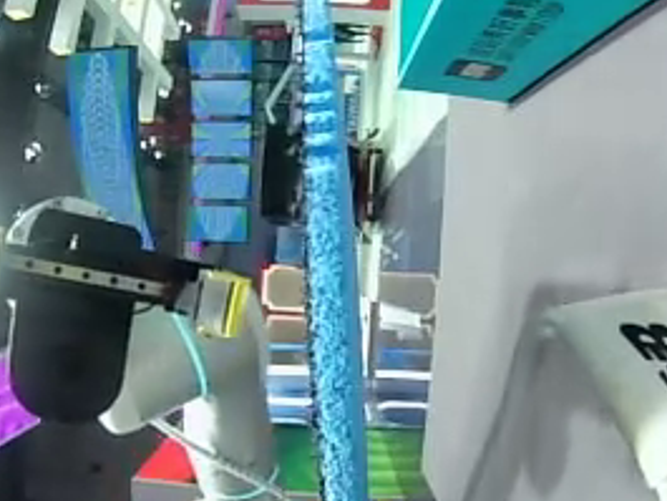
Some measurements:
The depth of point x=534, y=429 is 0.47 meters.
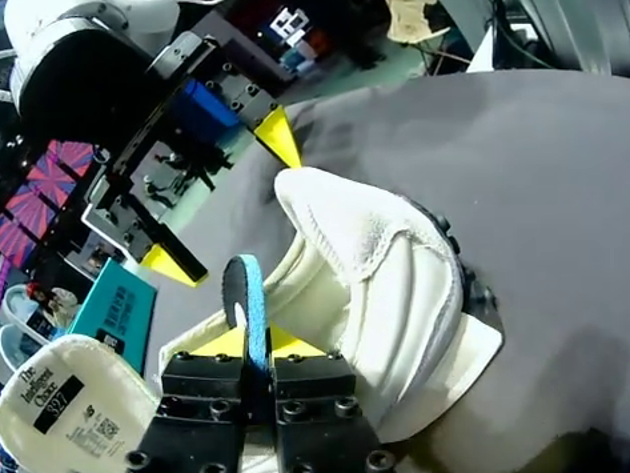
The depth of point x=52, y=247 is 3.56 meters.
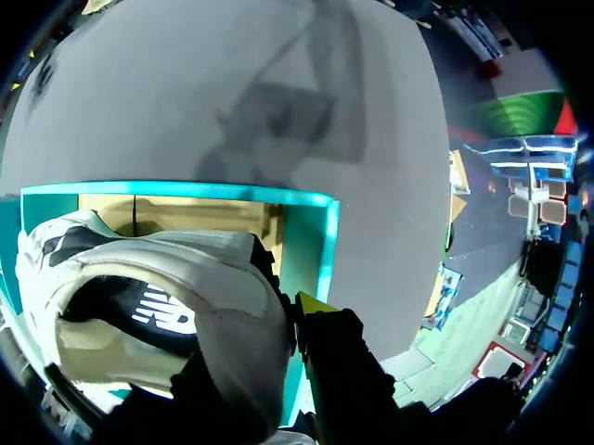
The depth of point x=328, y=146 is 0.26 meters.
